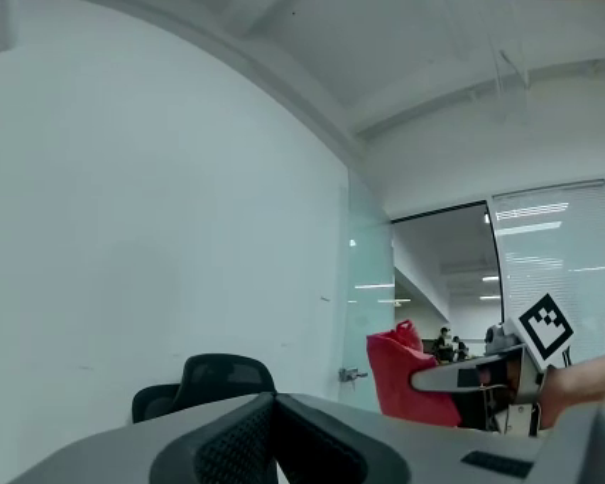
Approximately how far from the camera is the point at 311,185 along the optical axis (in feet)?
4.506

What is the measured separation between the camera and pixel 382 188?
91.07 inches

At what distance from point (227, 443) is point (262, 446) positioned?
2.8 cm

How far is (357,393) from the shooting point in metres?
1.050

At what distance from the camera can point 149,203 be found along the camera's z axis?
0.625 m

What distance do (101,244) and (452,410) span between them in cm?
85.0

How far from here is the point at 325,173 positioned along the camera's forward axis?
60.95 inches

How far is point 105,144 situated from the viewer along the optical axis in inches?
21.38

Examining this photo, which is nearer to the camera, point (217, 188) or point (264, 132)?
point (217, 188)

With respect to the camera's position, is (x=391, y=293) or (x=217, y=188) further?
(x=391, y=293)

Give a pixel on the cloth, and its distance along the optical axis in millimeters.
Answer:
(405, 374), 209 millimeters

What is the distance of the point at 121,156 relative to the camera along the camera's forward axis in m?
0.579

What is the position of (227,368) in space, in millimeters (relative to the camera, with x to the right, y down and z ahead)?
(-229, 392, 563)

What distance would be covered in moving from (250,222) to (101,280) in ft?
2.046

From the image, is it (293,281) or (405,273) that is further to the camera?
(405,273)

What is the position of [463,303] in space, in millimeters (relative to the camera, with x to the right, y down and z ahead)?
(5212, 1695, 5980)

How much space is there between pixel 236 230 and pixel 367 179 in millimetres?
1970

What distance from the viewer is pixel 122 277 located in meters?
0.504
